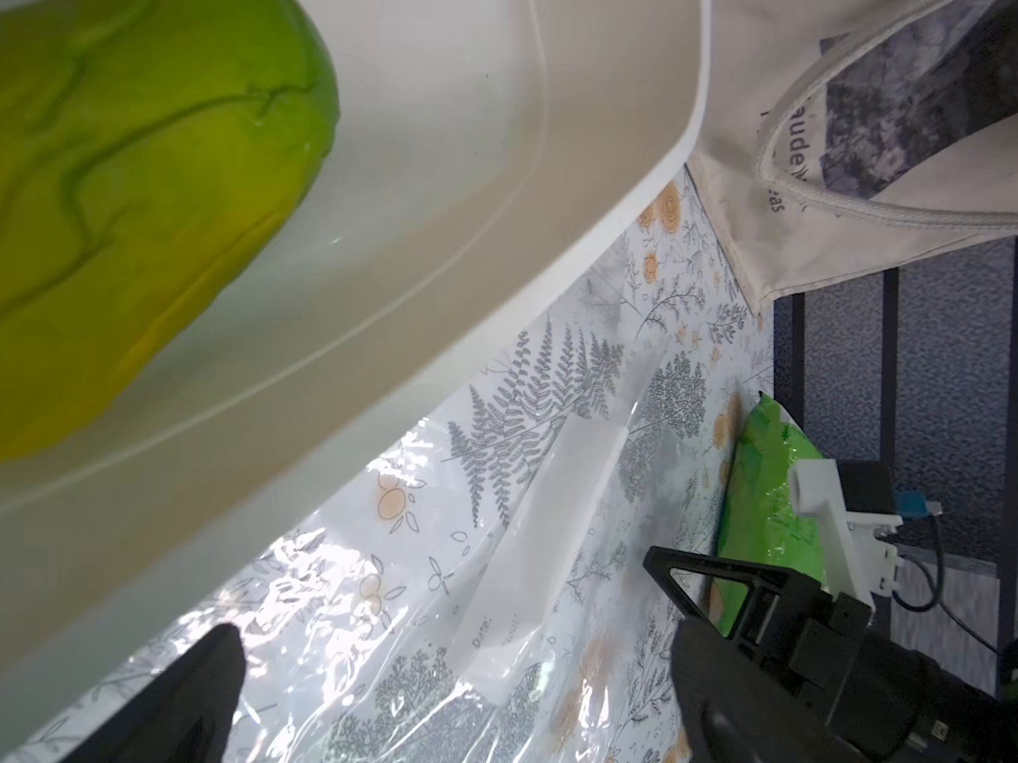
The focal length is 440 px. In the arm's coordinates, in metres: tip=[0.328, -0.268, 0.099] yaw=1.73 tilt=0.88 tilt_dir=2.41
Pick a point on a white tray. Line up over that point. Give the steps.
White tray: at (556, 113)
Where the gripper would land: (298, 557)
Offset right in the picture ≈ 0.104 m
Offset up in the picture ≈ 0.172 m
Picture right, in the arm's axes = (cos(yaw), sin(yaw)) = (cos(1.73), sin(1.73)) = (-0.159, 0.987)
Picture up, in the arm's axes = (-sin(yaw), cos(yaw)) = (-0.987, -0.159)
Move = offset right × picture right + offset up × picture up = 0.104 × (-0.159, 0.987) + 0.172 × (-0.987, -0.159) = (-0.186, 0.075) m
Goal = tip + move = (0.328, -0.268) + (-0.186, 0.075) = (0.142, -0.193) m
Distance to move = √((-0.186)² + 0.075²) = 0.201 m
Lined up to begin with (within 0.02 m)? 0.201 ≥ 0.02, so no
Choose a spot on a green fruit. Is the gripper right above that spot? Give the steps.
Green fruit: at (65, 162)
Where the gripper would land: (298, 557)
Offset right in the picture ≈ -0.064 m
Offset up in the picture ≈ 0.081 m
Picture right, in the arm's axes = (cos(yaw), sin(yaw)) = (cos(1.73), sin(1.73)) = (-0.159, 0.987)
Picture up, in the arm's axes = (-sin(yaw), cos(yaw)) = (-0.987, -0.159)
Move = offset right × picture right + offset up × picture up = -0.064 × (-0.159, 0.987) + 0.081 × (-0.987, -0.159) = (-0.070, -0.076) m
Goal = tip + move = (0.328, -0.268) + (-0.070, -0.076) = (0.258, -0.344) m
Distance to move = √((-0.070)² + (-0.076)²) = 0.103 m
Lined up (within 0.02 m)? 0.103 ≥ 0.02, so no
